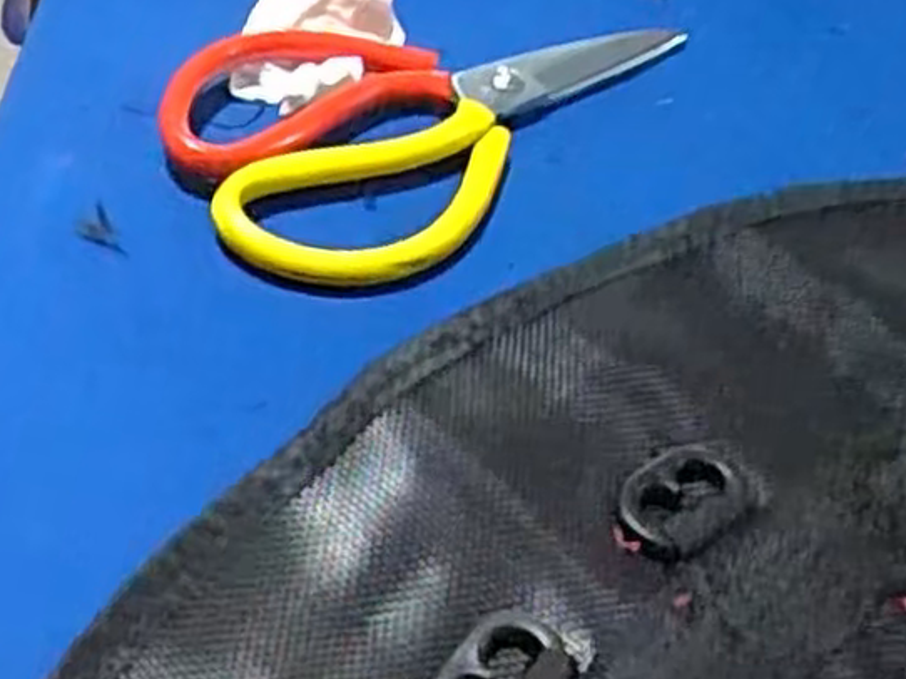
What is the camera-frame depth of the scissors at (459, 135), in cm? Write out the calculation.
Opposite edges: (195, 53), (679, 49)
Physical size across the line of sight ≈ 16.9 cm
Size in pixels = √((679 - 195)² + (53 - 49)²) = 484 px
Focal length ≈ 1220 px
Distance from the camera = focal length · physical size / size in pixels = 1220 · 16.9 / 484 = 42.6 cm
